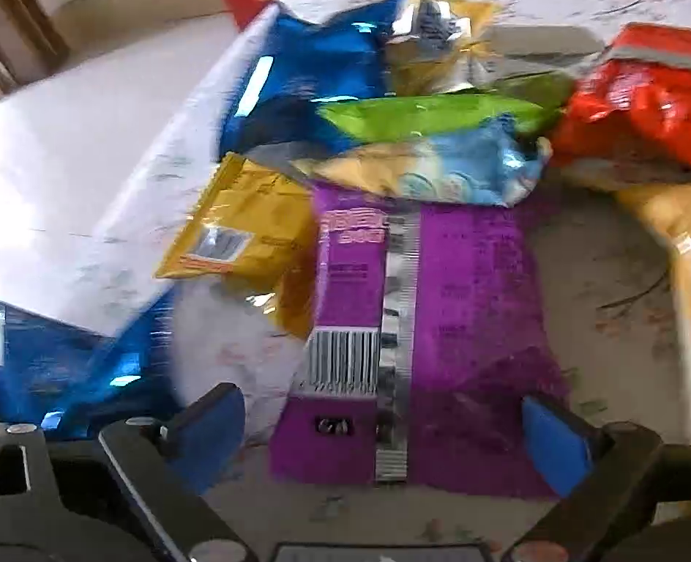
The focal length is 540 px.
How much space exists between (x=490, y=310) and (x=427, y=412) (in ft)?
0.110

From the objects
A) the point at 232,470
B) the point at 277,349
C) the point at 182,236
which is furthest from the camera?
the point at 182,236

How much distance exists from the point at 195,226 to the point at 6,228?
33.62 inches

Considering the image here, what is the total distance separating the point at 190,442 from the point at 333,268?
7.8 centimetres

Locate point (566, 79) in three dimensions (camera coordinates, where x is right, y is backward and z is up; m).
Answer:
(0.086, -0.191, 0.079)

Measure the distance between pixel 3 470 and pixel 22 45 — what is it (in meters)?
1.383

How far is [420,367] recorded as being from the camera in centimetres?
14.7

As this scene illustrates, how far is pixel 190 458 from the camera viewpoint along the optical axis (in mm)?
100

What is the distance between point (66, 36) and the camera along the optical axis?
1169 millimetres

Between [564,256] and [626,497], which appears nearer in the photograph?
[626,497]

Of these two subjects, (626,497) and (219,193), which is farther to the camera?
(219,193)

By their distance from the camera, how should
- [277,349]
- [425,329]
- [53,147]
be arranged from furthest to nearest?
[53,147]
[277,349]
[425,329]

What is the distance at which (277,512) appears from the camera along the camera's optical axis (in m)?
0.164

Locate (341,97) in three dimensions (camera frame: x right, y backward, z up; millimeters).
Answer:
(-2, -211, 74)

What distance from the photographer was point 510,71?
0.204m

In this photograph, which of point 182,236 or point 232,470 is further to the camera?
point 182,236

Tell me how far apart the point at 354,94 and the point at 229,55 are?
0.576 feet

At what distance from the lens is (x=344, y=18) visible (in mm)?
222

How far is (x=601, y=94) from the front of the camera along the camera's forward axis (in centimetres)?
16.7

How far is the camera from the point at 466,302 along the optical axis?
0.152 metres

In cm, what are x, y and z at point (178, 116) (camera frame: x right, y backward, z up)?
(-10.4, -31.5, 10.0)

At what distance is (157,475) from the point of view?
0.074m

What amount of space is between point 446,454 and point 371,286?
0.175 ft
